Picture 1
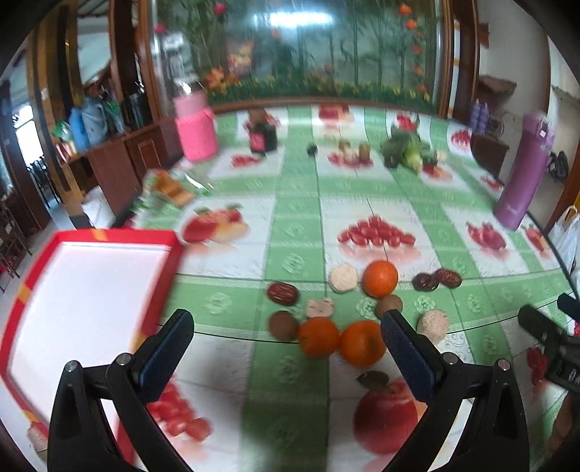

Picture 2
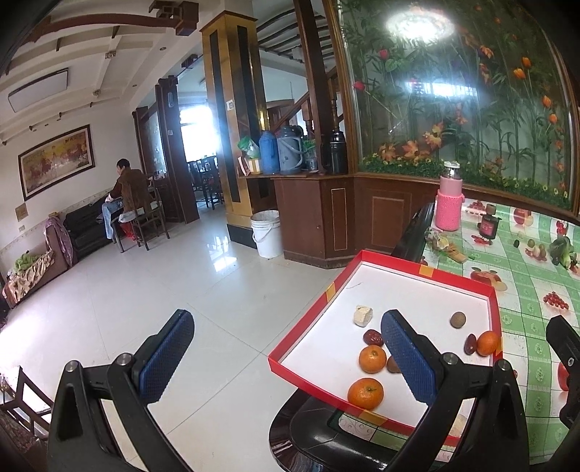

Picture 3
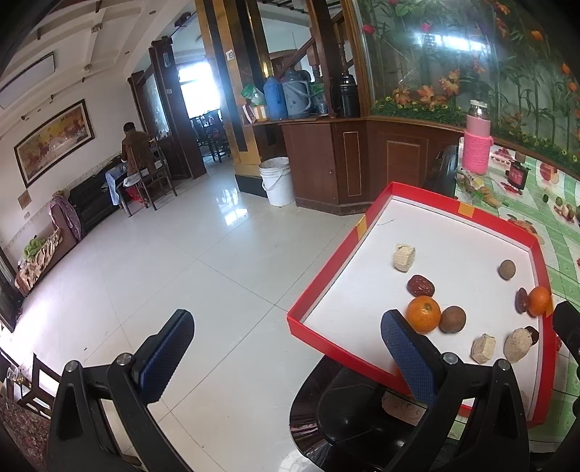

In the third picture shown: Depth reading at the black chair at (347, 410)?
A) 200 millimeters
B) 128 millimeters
B
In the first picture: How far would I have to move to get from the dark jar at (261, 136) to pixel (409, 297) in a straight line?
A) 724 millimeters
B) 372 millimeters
B
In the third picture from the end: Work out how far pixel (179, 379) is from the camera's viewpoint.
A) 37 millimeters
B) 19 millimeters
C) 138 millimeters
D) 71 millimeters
C
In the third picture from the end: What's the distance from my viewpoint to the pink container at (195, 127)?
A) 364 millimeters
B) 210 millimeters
A
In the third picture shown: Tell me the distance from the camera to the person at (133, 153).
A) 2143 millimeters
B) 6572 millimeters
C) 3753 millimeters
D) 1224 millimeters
A
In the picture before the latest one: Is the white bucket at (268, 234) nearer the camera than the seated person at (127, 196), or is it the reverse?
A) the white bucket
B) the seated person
A
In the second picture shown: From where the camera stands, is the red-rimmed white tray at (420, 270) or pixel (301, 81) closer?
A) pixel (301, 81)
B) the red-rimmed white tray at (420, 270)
B
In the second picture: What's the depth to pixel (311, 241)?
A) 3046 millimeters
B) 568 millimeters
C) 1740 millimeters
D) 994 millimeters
C
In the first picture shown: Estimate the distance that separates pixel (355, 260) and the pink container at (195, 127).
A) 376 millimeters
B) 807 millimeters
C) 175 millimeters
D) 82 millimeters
A
